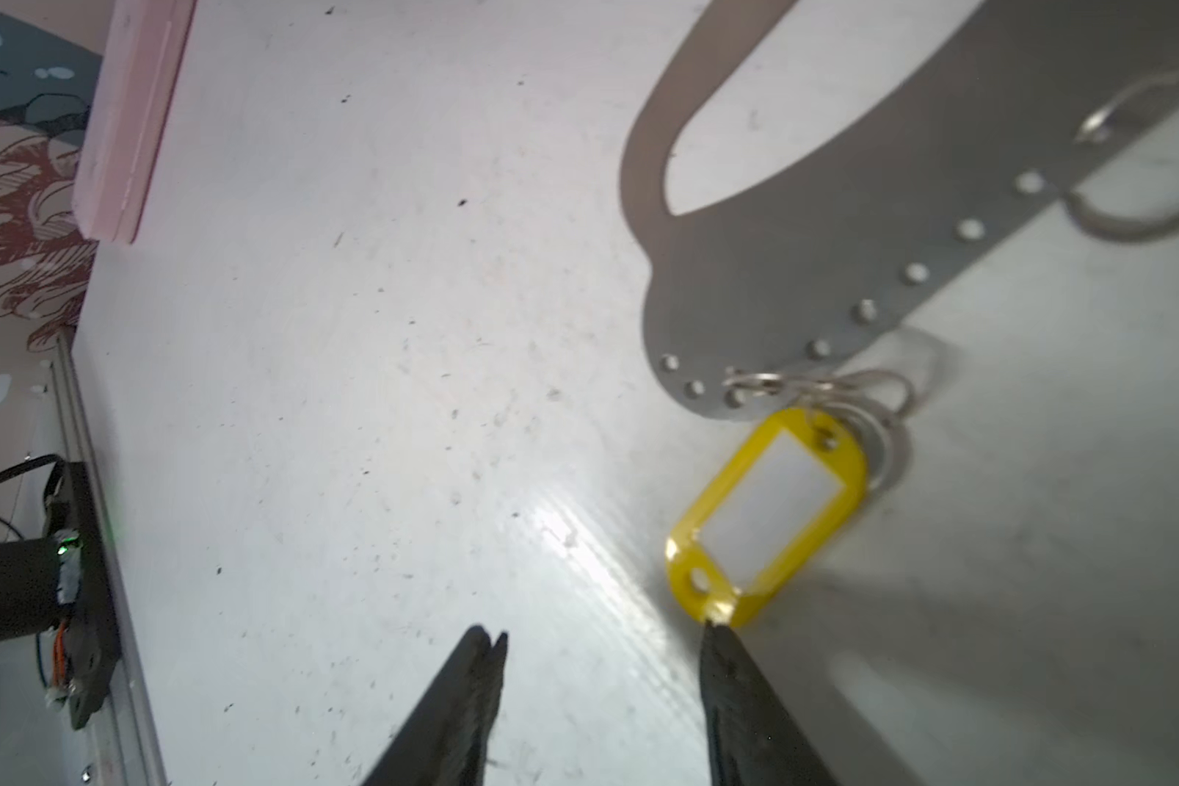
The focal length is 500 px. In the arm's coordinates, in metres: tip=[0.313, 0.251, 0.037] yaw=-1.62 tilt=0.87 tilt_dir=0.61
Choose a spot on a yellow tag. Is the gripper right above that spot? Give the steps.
Yellow tag: at (772, 513)
Spot straight below the gripper: (652, 618)
Offset right in the picture ≈ 0.029 m
Offset up in the picture ≈ 0.023 m
Picture right, in the arm's axes = (cos(yaw), sin(yaw)) = (cos(-1.62), sin(-1.62)) = (-0.049, -0.999)
Picture up, in the arm's axes = (-sin(yaw), cos(yaw)) = (0.999, -0.049)
Move = offset right × picture right + offset up × picture up = 0.029 × (-0.049, -0.999) + 0.023 × (0.999, -0.049) = (0.022, -0.030) m
Target = tip + move = (0.313, 0.251) + (0.022, -0.030) = (0.335, 0.221) m
Distance to move = √(0.022² + (-0.030)²) = 0.037 m
Lined up (within 0.02 m)? 0.037 ≥ 0.02, so no
